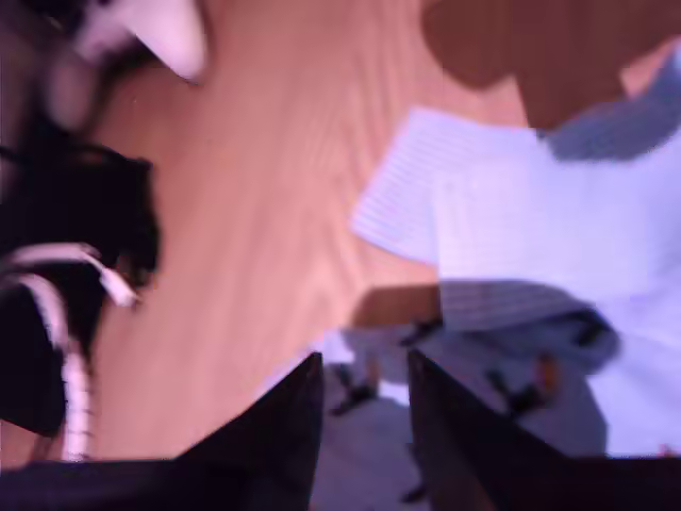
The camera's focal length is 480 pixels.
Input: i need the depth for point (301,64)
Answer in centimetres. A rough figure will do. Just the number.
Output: 29
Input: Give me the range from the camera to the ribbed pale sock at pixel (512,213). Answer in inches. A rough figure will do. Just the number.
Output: 7
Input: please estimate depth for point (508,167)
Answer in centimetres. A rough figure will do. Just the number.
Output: 20
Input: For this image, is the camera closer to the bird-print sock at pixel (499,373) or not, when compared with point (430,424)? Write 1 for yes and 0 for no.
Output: 0
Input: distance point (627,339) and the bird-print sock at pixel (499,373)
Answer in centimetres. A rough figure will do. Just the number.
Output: 4
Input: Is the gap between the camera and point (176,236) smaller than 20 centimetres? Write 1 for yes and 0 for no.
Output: 0
